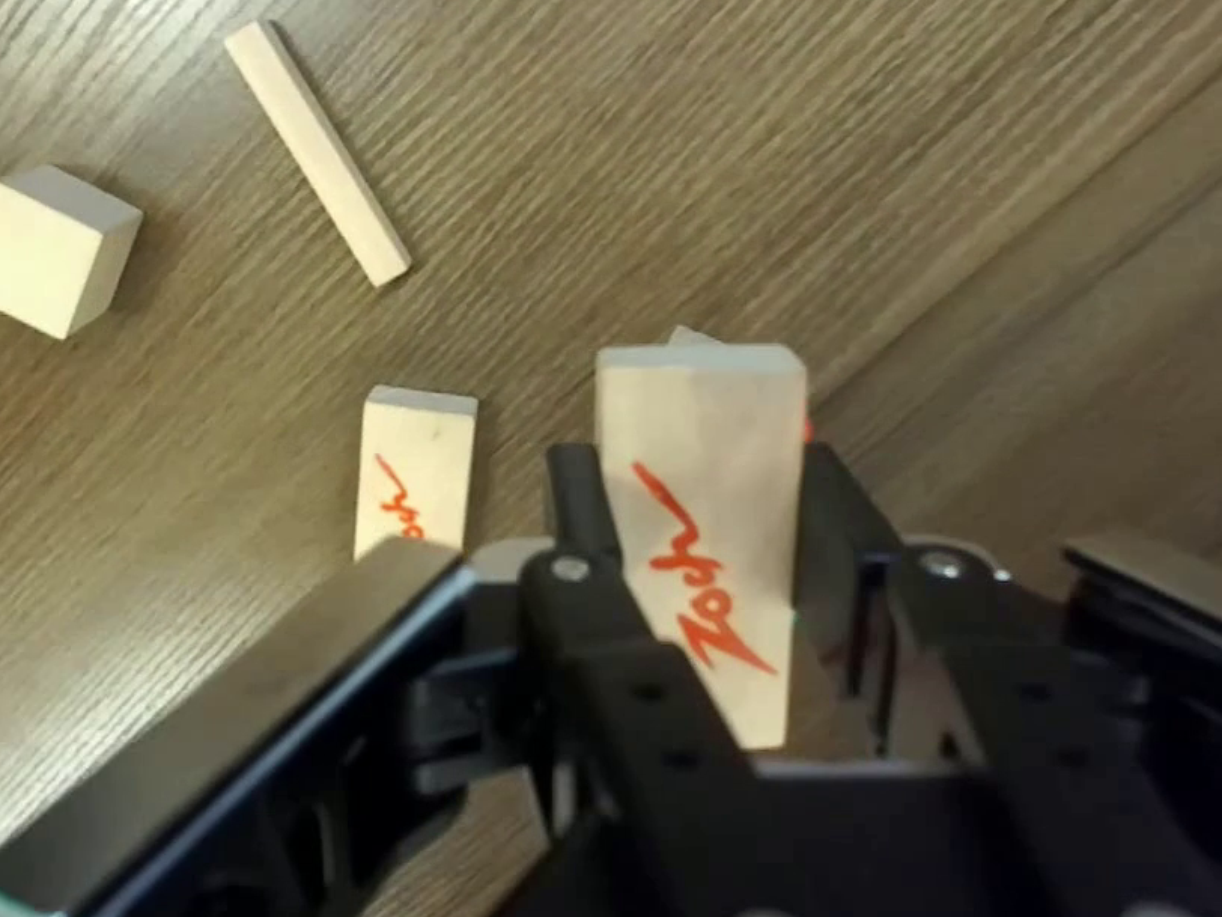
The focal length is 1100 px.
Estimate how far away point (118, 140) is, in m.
0.282
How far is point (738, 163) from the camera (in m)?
0.269
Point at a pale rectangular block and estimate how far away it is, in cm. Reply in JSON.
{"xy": [419, 425], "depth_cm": 28.4}
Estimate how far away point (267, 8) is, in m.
0.268
